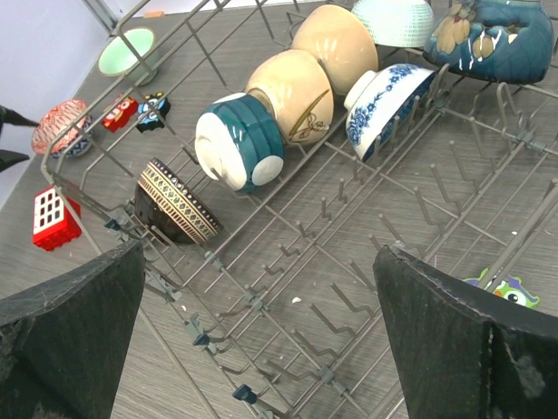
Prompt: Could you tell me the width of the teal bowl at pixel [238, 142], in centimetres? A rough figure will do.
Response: ~10 centimetres

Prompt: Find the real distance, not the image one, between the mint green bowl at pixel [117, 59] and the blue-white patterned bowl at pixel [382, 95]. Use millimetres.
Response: ~520 millimetres

